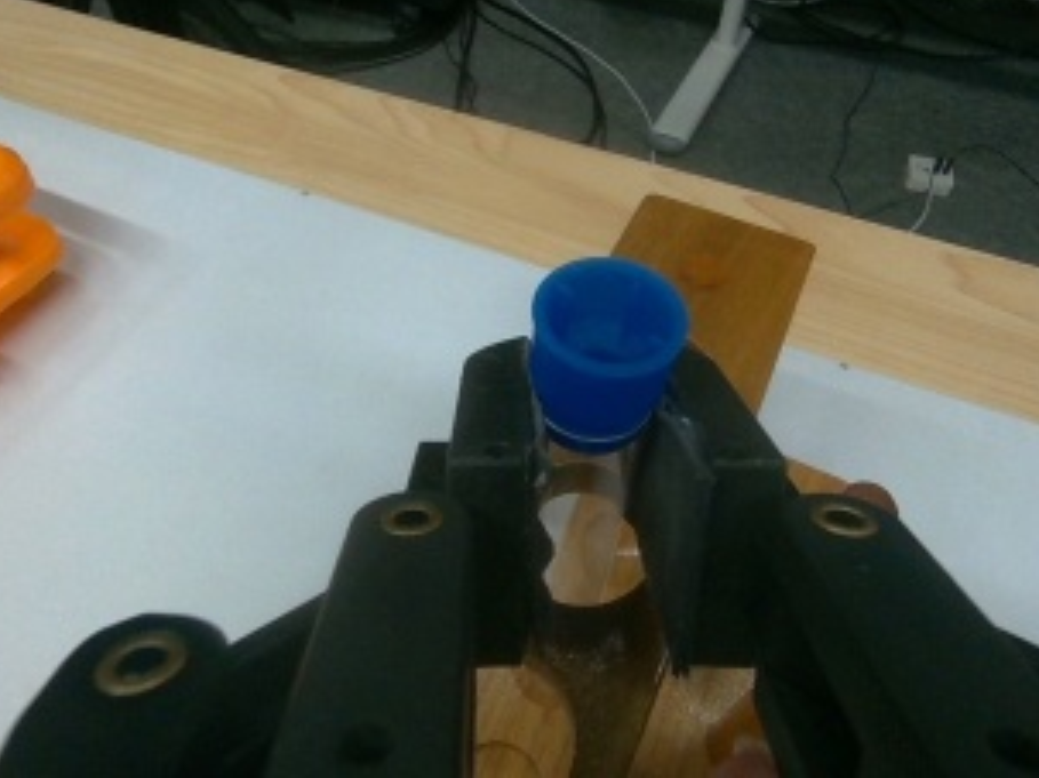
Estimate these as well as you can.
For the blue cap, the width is 0.013 metres.
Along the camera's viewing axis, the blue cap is 0.070 metres out.
